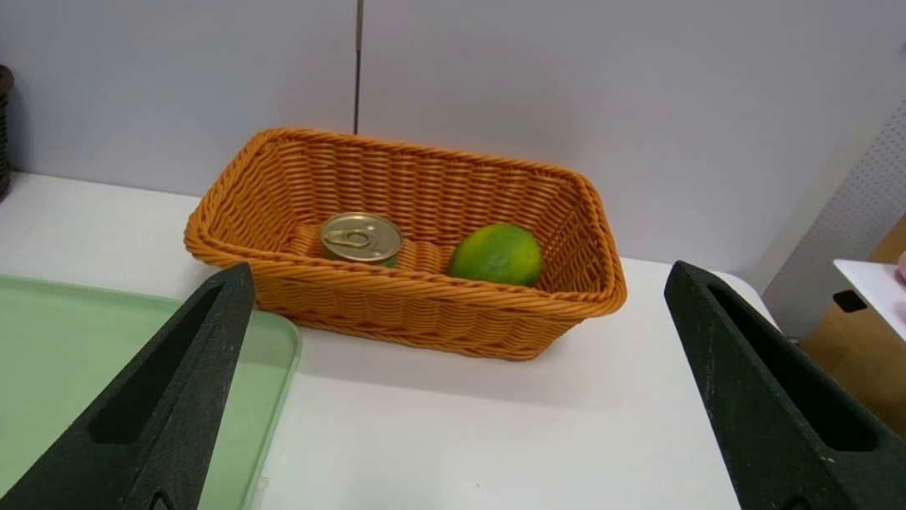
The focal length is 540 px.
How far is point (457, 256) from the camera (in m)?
0.416
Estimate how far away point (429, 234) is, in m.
0.512
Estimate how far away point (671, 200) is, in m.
0.509
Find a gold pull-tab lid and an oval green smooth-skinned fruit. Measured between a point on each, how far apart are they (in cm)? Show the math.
Gold pull-tab lid: at (360, 237), depth ≈ 43.8 cm
Oval green smooth-skinned fruit: at (496, 253), depth ≈ 40.4 cm
Difference in the image plane ≈ 10.6 cm
Depth difference = 43.8 - 40.4 = 3.4 cm
Straight-line distance = √(difference in the image plane² + depth difference²) = √(10.6² + 3.4²) = 11.1 cm
